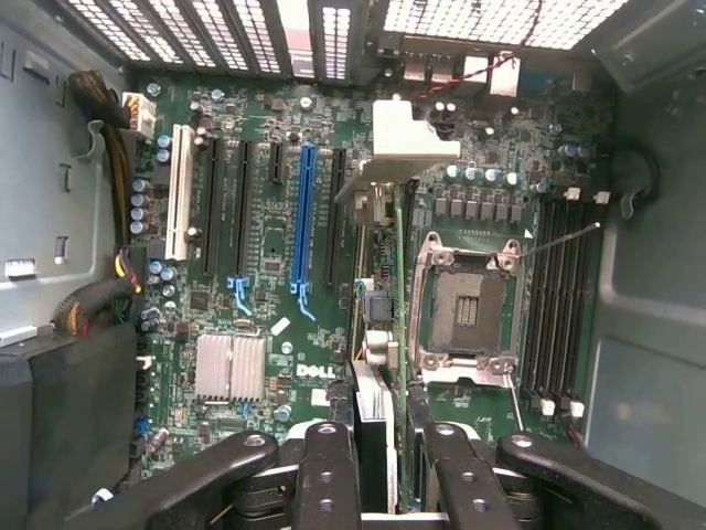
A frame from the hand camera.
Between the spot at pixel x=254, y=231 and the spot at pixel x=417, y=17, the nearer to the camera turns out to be the spot at pixel x=417, y=17.
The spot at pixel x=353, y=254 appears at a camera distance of 29.2 cm.
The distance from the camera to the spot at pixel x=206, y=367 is 28.6 cm.
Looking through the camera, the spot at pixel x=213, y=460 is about 9.3 cm away.
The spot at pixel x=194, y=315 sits 29.2 cm from the camera.
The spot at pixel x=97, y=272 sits 26.6 cm from the camera.
